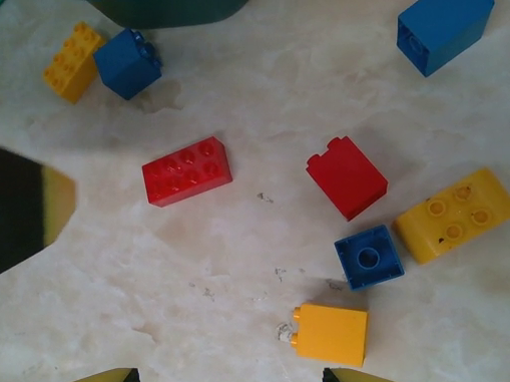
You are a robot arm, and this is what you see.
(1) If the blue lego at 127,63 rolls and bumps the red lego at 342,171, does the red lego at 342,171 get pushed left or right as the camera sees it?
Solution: right
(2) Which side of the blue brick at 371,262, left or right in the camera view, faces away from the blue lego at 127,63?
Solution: right
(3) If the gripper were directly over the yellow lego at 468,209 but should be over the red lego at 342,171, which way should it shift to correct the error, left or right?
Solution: left
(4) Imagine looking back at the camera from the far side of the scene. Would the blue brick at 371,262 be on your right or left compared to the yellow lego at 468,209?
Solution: right
